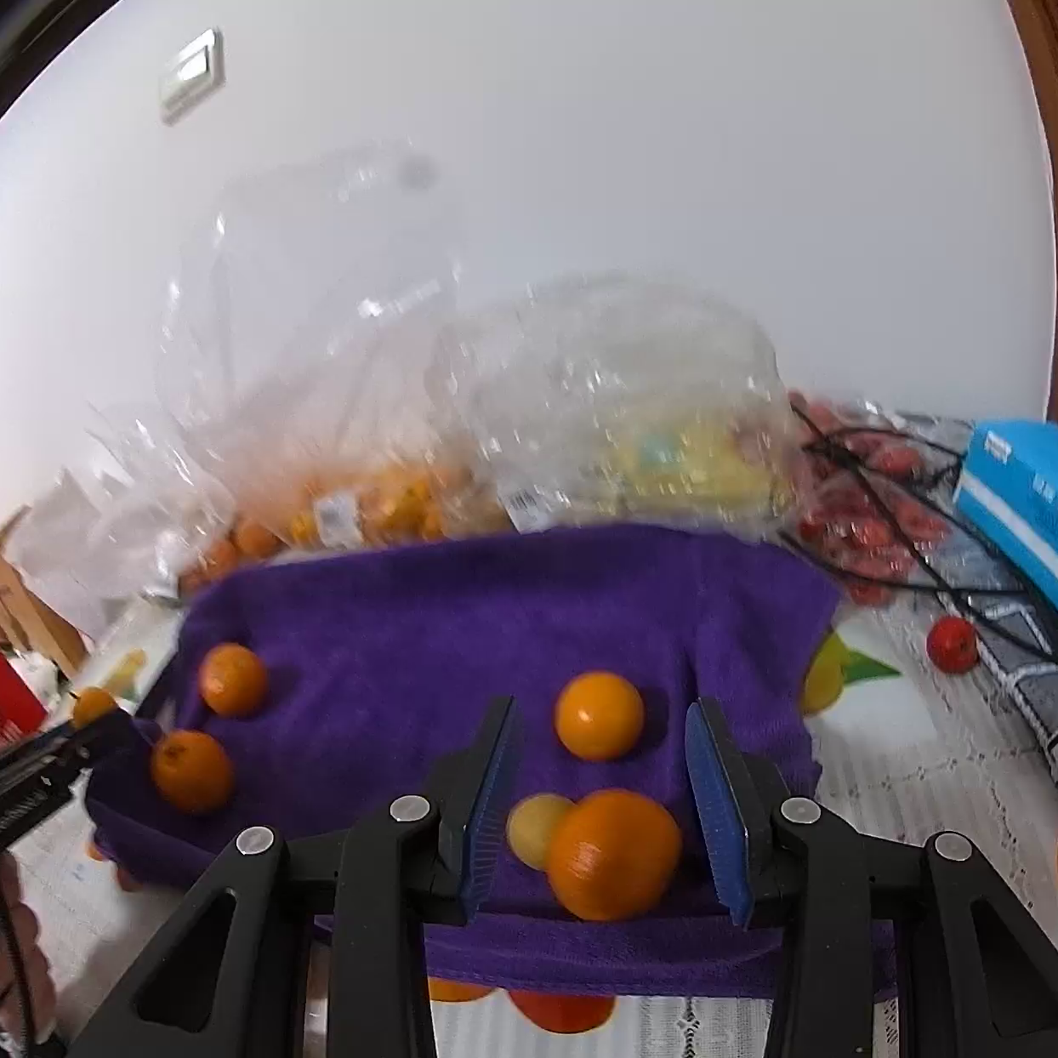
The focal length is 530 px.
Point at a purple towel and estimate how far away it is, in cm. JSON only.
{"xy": [440, 611], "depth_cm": 29.1}
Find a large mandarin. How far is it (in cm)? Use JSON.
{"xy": [614, 854], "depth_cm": 12.2}
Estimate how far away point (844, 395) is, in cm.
40.0
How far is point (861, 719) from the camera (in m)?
0.194
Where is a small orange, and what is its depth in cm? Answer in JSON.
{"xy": [599, 715], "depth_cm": 18.8}
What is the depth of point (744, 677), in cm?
18.2
